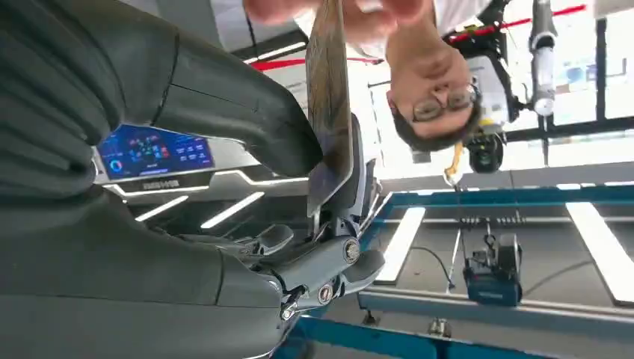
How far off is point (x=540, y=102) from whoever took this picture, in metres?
1.528 m.
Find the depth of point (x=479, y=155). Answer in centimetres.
About 183.0 cm from the camera.
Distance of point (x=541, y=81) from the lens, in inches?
59.1 in or so.
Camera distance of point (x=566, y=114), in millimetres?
About 4618 mm from the camera.
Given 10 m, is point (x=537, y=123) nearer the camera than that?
Yes.
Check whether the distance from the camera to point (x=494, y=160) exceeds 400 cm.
No.
